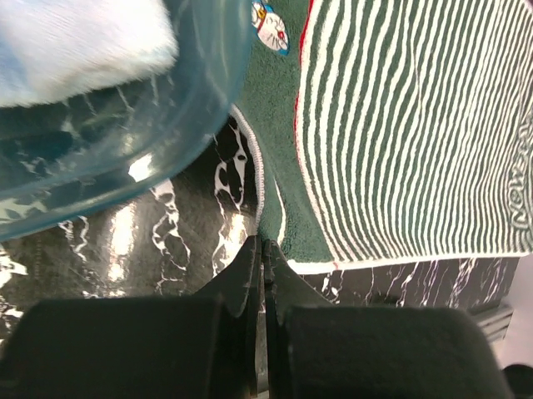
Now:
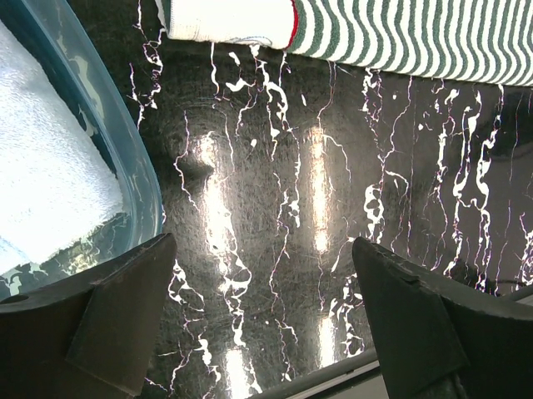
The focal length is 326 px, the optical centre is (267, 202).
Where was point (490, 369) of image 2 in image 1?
on the gripper
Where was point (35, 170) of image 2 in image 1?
out of view
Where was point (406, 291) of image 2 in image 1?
on the gripper
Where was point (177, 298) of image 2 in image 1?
[161, 245]
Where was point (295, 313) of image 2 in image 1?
hidden
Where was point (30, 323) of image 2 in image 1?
on the gripper
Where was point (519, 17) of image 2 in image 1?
[494, 71]
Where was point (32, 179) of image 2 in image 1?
out of view
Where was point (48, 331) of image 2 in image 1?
on the gripper
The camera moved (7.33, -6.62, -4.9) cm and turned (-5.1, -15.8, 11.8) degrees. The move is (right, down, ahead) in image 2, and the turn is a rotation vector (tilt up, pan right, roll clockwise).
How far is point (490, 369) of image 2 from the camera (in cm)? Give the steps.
Same point in image 1: it moves with the camera, so can't triangulate
Depth by eye ≈ 5.9 cm
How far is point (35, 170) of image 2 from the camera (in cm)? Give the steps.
Same point in image 1: out of view, so can't triangulate
Depth by eye ≈ 16.8 cm
